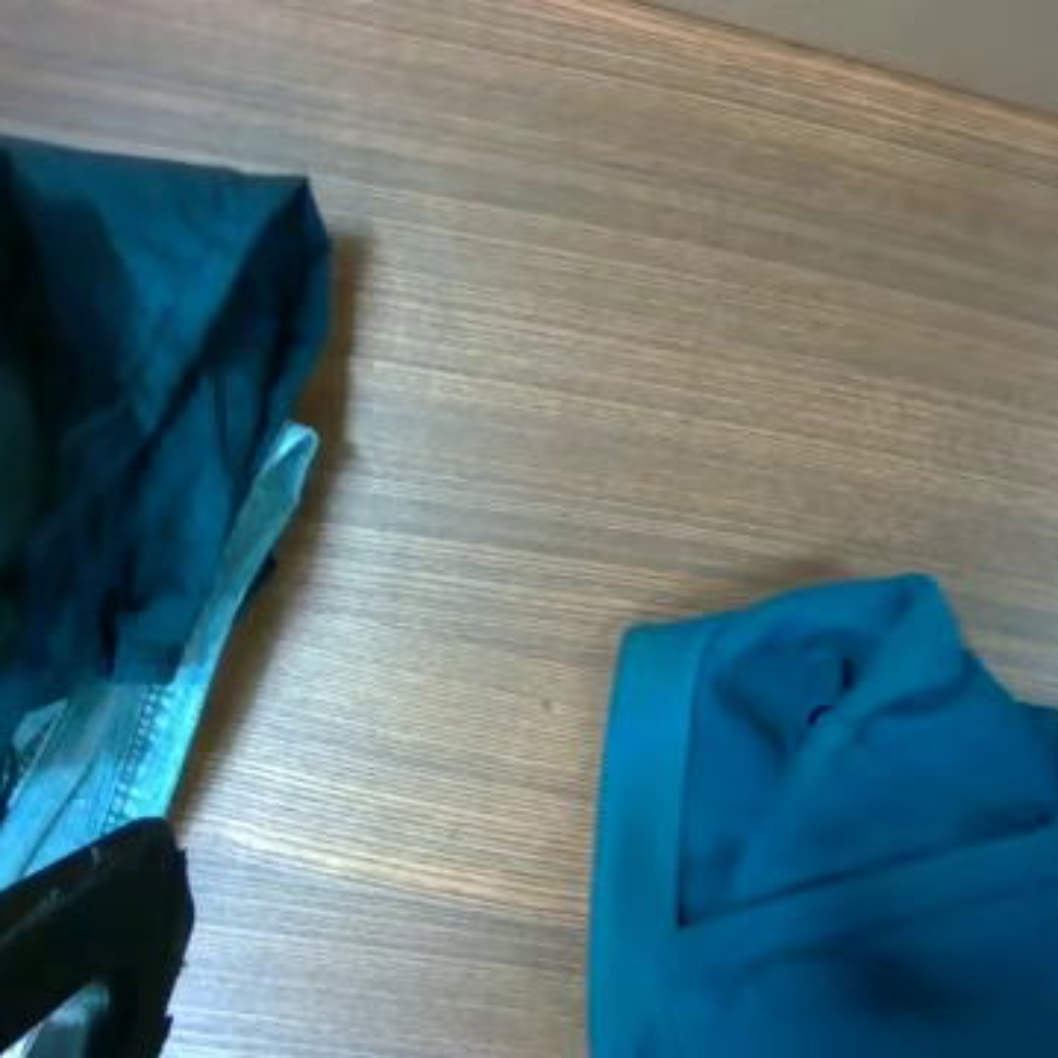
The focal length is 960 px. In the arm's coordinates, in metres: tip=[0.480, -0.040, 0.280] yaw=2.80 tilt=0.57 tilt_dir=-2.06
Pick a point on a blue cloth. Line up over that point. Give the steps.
Blue cloth: at (868, 821)
Going straight down, the gripper lands at: (579, 694)
Error right in the picture ≈ 0.109 m
Error up in the picture ≈ -0.045 m
Picture right, in the arm's axes = (cos(yaw), sin(yaw)) = (cos(2.80), sin(2.80)) = (-0.942, 0.335)
Picture up, in the arm's axes = (-sin(yaw), cos(yaw)) = (-0.335, -0.942)
Move = error right × picture right + error up × picture up = 0.109 × (-0.942, 0.335) + (-0.045) × (-0.335, -0.942) = (-0.088, 0.079) m
Target = tip + move = (0.480, -0.040) + (-0.088, 0.079) = (0.392, 0.039) m
Distance to move = √((-0.088)² + 0.079²) = 0.118 m
Lined up already (within 0.02 m)? 0.118 ≥ 0.02, so no
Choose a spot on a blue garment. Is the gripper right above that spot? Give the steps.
Blue garment: at (104, 745)
Going straight down, the gripper lands at: (579, 694)
Error right in the picture ≈ -0.170 m
Error up in the picture ≈ -0.018 m
Picture right, in the arm's axes = (cos(yaw), sin(yaw)) = (cos(2.80), sin(2.80)) = (-0.942, 0.335)
Picture up, in the arm's axes = (-sin(yaw), cos(yaw)) = (-0.335, -0.942)
Move = error right × picture right + error up × picture up = -0.170 × (-0.942, 0.335) + (-0.018) × (-0.335, -0.942) = (0.166, -0.040) m
Target = tip + move = (0.480, -0.040) + (0.166, -0.040) = (0.646, -0.080) m
Distance to move = √(0.166² + (-0.040)²) = 0.171 m
Lined up (within 0.02 m)? 0.171 ≥ 0.02, so no
